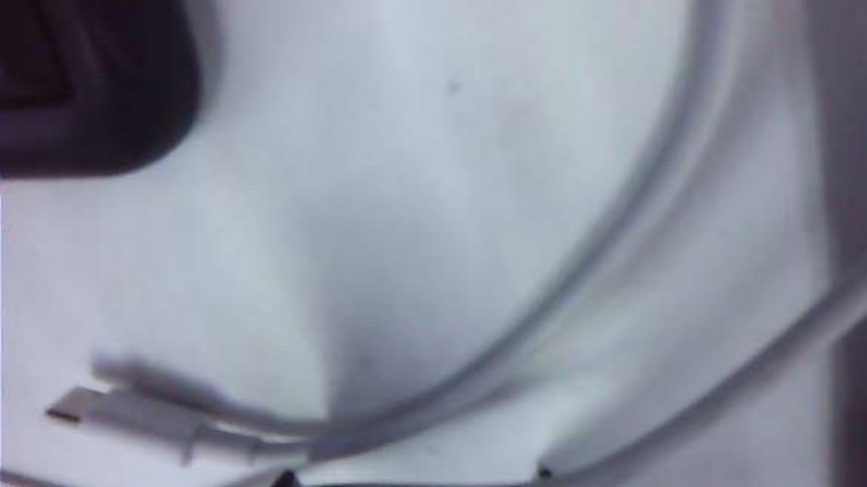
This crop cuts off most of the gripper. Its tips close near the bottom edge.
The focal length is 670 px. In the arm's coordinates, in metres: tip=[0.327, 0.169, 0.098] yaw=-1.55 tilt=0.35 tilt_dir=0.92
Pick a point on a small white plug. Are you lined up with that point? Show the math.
Small white plug: pixel (125, 410)
Spot straight below the gripper: (445, 434)
Offset right in the picture: about -0.053 m
Offset up in the picture: about -0.001 m
Picture right, in the arm's axes = (cos(yaw), sin(yaw)) = (cos(-1.55), sin(-1.55)) = (0.021, -1.000)
Picture up, in the arm's axes = (-sin(yaw), cos(yaw)) = (1.000, 0.021)
Move = offset right * picture right + offset up * picture up = -0.053 * (0.021, -1.000) + (-0.001) * (1.000, 0.021) = (-0.002, 0.053) m
Target = tip + move = (0.327, 0.169) + (-0.002, 0.053) = (0.325, 0.222) m
Distance to move = sqrt((-0.002)^2 + 0.053^2) = 0.053 m
Lined up (within 0.02 m)? 0.053 >= 0.02, so no
